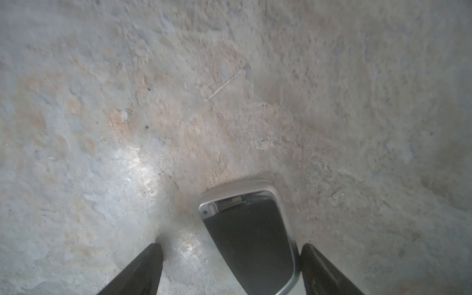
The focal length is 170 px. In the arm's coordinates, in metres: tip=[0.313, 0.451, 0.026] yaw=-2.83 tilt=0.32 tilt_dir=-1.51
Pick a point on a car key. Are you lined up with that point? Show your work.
Car key: pixel (250, 237)
Going straight down, the gripper lands at: (230, 248)
Gap right in the picture ~ 0.009 m
Gap up in the picture ~ 0.010 m
Picture right, in the arm's axes = (cos(yaw), sin(yaw)) = (cos(-2.83), sin(-2.83)) = (-0.952, -0.307)
Picture up, in the arm's axes = (-sin(yaw), cos(yaw)) = (0.307, -0.952)
Move = gap right * picture right + gap up * picture up = 0.009 * (-0.952, -0.307) + 0.010 * (0.307, -0.952) = (-0.005, -0.012) m
Target = tip + move = (0.313, 0.451) + (-0.005, -0.012) = (0.308, 0.439) m
Length of the move = sqrt((-0.005)**2 + (-0.012)**2) = 0.013 m
Lined up (within 0.02 m)? 0.013 < 0.02, so yes
